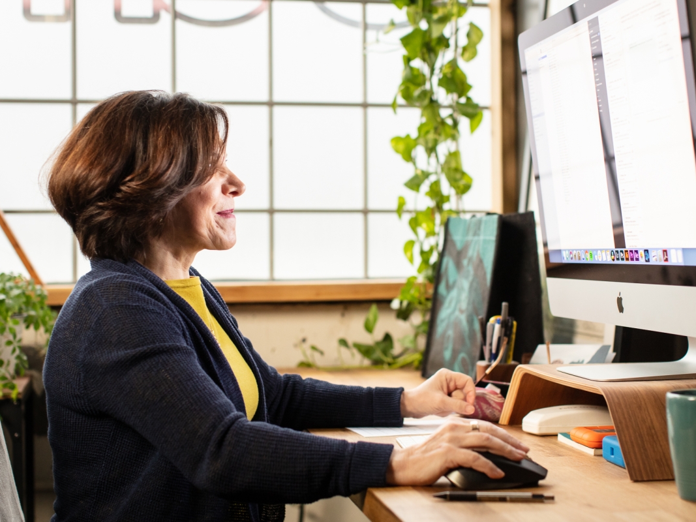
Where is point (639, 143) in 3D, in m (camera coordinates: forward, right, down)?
(1.09, 0.46, -0.19)

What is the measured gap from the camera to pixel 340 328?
2.40 metres

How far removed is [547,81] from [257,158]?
52.7 inches

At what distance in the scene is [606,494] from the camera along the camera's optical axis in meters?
0.89

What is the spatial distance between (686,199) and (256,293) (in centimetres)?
156

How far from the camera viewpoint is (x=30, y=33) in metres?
2.40

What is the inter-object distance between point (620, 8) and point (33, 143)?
6.62ft

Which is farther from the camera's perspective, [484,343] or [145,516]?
[484,343]

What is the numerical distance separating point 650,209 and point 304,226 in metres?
1.58

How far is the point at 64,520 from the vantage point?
108cm

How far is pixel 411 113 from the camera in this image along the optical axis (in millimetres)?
2573

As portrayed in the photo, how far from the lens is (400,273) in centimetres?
258

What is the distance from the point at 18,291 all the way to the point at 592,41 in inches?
63.9

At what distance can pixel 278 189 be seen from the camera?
2510 millimetres

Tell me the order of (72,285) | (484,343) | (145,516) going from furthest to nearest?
1. (72,285)
2. (484,343)
3. (145,516)

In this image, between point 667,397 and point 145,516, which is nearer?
point 667,397

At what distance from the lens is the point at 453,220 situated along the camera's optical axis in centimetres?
214

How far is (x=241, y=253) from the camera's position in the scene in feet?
8.19

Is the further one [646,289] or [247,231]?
[247,231]

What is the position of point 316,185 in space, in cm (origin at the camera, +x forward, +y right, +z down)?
(254, -11, -28)

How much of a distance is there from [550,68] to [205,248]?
2.47ft

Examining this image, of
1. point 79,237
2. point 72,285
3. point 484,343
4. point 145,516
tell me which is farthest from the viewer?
point 72,285

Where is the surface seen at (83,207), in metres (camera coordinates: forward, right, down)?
(1.17, -0.44, -0.09)
